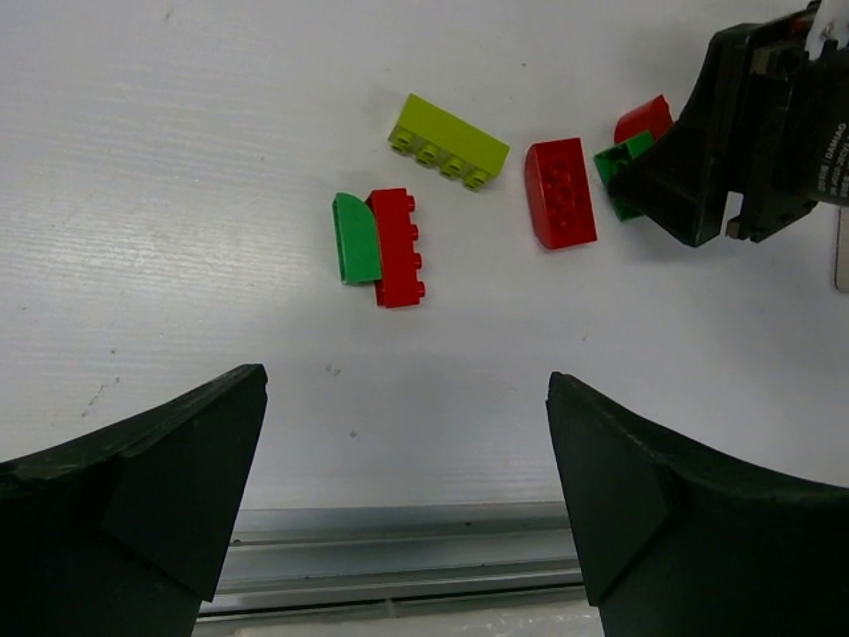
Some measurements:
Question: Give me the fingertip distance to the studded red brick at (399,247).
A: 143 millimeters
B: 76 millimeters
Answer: A: 143 millimeters

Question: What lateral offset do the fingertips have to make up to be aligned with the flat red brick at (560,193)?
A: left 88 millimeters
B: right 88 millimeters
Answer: B: right 88 millimeters

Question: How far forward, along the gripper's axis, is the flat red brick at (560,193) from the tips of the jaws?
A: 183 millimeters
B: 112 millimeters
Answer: A: 183 millimeters

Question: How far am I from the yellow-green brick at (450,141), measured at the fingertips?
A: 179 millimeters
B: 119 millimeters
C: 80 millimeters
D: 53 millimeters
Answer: A: 179 millimeters

